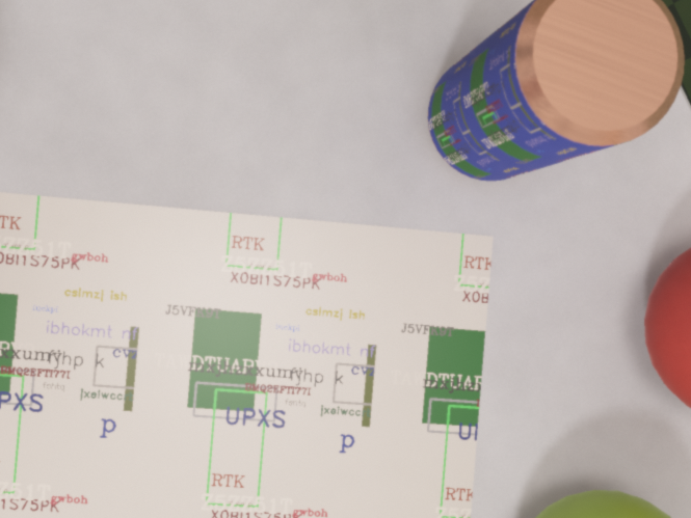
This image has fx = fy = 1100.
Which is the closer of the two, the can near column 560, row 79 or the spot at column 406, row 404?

can near column 560, row 79

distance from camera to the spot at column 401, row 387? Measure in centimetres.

45.6

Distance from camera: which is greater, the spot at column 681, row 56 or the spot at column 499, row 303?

spot at column 499, row 303

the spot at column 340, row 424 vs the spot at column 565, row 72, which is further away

spot at column 340, row 424

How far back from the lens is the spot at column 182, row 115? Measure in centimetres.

44.5

